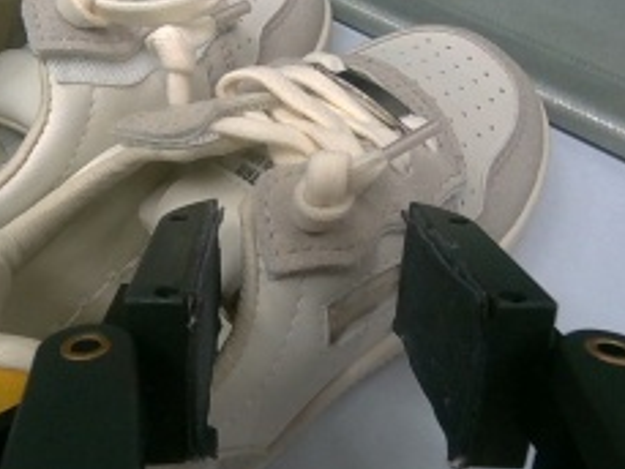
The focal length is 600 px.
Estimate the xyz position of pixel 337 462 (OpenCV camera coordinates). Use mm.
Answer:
(5, 52, 137)

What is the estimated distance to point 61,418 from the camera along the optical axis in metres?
0.053

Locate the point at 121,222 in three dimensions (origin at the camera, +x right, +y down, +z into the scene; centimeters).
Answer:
(-3.6, -0.2, 11.0)

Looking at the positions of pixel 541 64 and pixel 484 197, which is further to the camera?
pixel 541 64

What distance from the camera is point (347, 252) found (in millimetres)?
94

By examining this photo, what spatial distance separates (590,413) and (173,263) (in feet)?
0.161

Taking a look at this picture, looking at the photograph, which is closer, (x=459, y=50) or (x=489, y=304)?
(x=489, y=304)

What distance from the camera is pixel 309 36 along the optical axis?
0.602 feet

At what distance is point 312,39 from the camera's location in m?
0.185

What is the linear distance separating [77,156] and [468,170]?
81 millimetres

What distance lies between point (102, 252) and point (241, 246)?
33 mm

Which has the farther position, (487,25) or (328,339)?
(487,25)

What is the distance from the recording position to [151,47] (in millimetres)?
129

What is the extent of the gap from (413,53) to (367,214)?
7.8 centimetres

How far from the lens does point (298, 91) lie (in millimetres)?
111

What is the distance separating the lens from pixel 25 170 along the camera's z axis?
0.382ft

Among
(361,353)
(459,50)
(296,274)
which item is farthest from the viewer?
(459,50)

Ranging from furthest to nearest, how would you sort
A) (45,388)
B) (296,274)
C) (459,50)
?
1. (459,50)
2. (296,274)
3. (45,388)

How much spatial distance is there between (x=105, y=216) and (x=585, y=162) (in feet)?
0.466

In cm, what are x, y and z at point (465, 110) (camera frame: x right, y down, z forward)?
(3.7, -3.0, 14.9)

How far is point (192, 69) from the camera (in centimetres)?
13.2

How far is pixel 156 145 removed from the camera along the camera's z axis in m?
0.102

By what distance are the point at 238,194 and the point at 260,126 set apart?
0.041 feet
